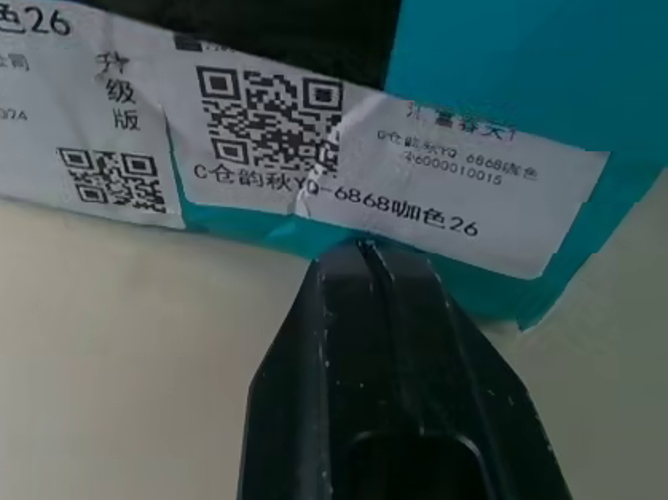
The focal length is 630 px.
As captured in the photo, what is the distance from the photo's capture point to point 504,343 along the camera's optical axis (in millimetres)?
100

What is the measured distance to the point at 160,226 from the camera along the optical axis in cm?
10.6

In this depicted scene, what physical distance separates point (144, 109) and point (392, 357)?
4.6cm

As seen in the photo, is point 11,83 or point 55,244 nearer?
point 11,83

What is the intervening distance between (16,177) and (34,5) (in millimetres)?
38

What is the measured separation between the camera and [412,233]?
0.295 feet

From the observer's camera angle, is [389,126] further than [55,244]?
No

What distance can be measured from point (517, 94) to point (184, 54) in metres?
0.038

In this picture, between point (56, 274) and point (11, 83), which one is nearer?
point (11, 83)

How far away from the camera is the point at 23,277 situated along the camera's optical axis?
0.338 ft

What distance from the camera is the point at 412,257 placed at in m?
0.086

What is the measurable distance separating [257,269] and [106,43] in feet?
0.150

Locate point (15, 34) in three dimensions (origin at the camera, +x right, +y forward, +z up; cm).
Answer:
(-3.9, 7.4, 2.6)

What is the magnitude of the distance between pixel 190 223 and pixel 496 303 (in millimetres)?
51

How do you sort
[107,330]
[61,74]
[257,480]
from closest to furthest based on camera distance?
[257,480] → [61,74] → [107,330]

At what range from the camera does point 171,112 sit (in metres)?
0.081

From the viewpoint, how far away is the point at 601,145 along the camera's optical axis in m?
0.069

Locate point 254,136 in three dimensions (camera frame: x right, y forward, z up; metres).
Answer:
(-0.010, 0.082, 0.015)

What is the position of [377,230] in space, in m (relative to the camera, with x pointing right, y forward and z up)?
(0.006, 0.091, 0.003)

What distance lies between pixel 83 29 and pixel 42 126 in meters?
0.021

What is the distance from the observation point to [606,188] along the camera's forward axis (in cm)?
7.8

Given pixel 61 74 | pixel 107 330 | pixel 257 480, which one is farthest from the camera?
pixel 107 330

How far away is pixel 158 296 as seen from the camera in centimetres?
10.3
